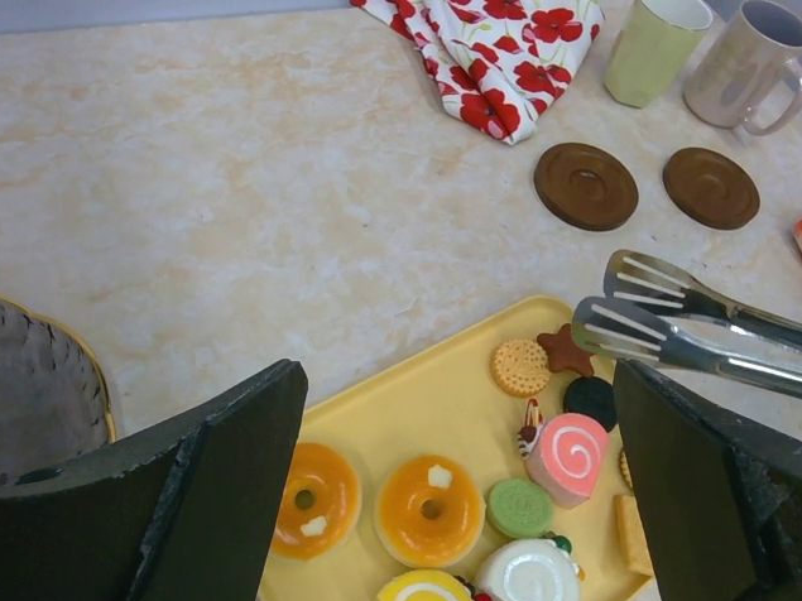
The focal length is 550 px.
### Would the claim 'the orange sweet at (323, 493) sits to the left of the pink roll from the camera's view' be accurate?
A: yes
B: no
A: yes

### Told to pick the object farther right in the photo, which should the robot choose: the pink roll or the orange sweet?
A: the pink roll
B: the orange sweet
A: the pink roll

